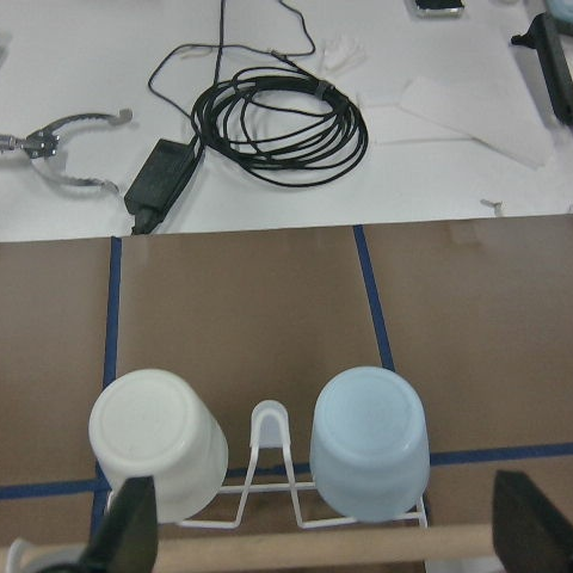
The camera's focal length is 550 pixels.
<question>I want to know the distance between the gripper fingertips and the light blue cup at pixel <369, 448>. (in mm)</question>
<answer>Looks like 150 millimetres.</answer>
